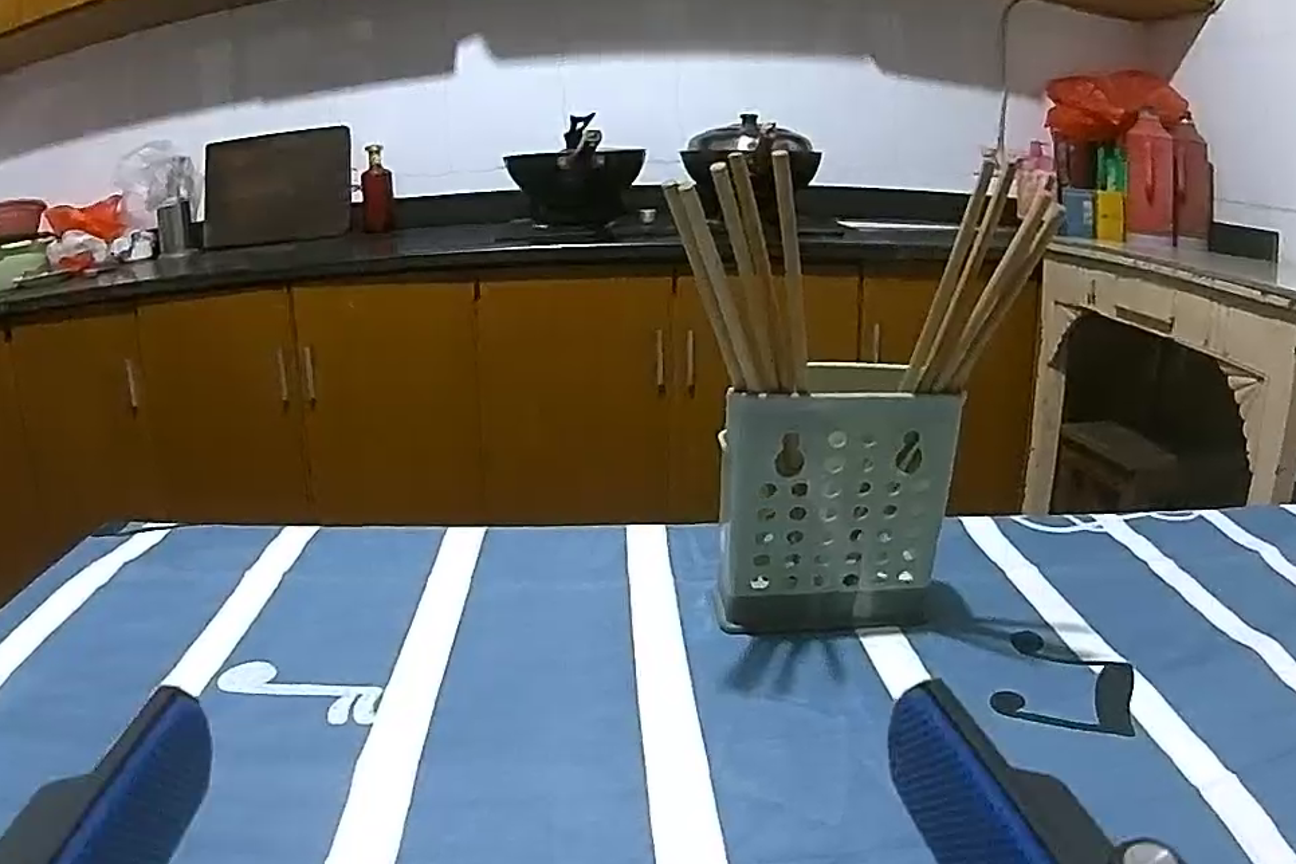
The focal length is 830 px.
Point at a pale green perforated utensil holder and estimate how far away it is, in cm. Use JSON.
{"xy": [835, 483], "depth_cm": 42.5}
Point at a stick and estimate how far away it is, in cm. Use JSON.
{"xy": [1036, 230], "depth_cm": 33.9}
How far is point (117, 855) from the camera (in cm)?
8.5
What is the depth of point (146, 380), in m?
1.639
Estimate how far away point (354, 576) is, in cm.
54.0
